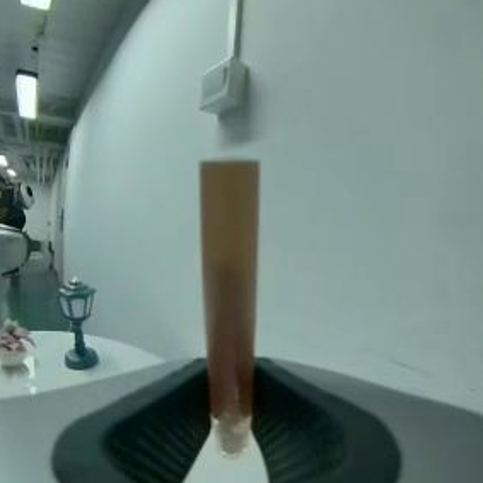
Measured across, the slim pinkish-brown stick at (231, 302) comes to 1.6 centimetres.
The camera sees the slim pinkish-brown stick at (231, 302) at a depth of 7.7 centimetres.
